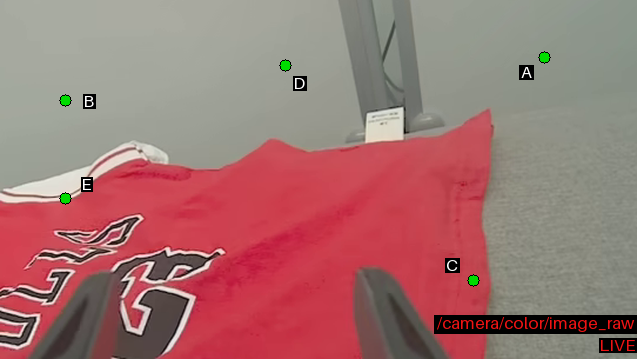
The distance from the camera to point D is 677 millimetres.
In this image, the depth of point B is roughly 700 millimetres.
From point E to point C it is 326 millimetres.
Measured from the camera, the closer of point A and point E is point E.
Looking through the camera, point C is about 249 millimetres away.
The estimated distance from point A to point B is 553 millimetres.
